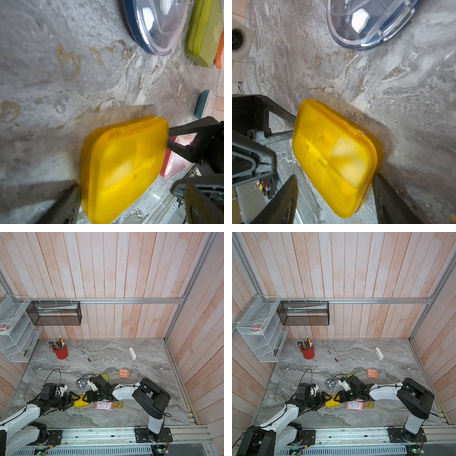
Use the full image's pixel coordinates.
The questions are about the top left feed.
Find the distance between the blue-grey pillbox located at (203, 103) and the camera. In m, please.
0.265 meters.
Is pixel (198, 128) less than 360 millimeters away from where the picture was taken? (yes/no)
Yes.
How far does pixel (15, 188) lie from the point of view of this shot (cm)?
7.3 centimeters.
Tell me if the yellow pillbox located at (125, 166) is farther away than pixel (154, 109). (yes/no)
No.
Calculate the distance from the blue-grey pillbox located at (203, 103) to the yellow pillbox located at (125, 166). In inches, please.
10.3 inches.
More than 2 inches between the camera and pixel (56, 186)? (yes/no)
Yes.
